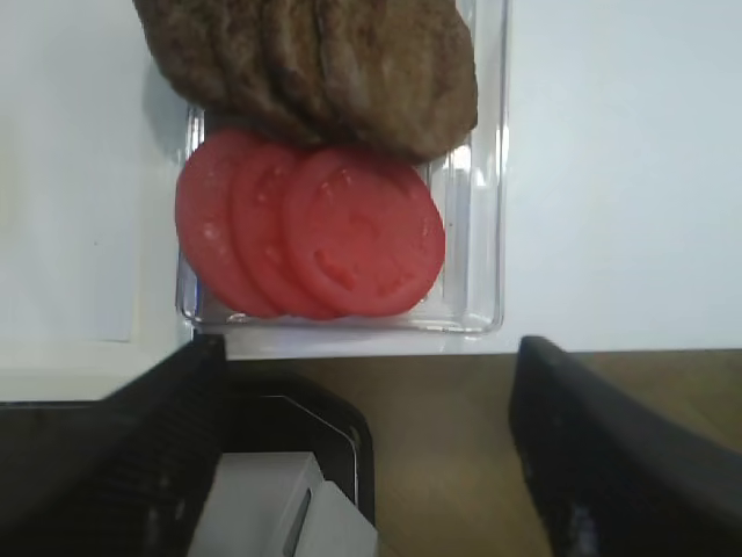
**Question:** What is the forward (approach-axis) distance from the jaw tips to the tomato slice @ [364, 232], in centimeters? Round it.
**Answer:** 13

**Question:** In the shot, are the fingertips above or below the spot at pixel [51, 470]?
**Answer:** above

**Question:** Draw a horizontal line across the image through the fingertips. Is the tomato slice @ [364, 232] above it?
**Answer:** yes

